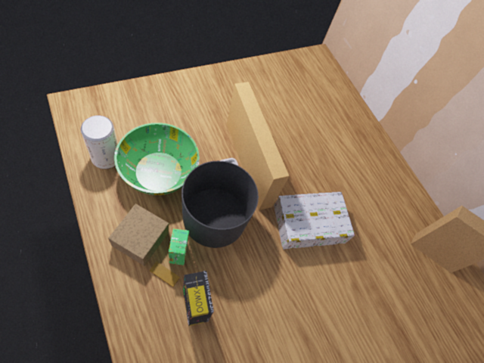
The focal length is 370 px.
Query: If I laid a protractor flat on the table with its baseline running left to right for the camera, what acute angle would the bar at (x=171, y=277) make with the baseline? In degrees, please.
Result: 31
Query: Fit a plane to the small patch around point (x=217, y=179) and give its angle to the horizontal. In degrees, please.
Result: 88
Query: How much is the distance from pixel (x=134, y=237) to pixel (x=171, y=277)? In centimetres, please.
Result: 11
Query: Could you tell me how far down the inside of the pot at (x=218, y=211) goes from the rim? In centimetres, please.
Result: 12
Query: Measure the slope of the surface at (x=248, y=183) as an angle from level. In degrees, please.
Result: 88
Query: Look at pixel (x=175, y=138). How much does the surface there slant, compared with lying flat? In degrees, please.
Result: 65
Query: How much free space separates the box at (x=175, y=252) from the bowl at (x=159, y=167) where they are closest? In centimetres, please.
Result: 9
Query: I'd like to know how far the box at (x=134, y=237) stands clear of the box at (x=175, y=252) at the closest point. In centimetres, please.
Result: 2
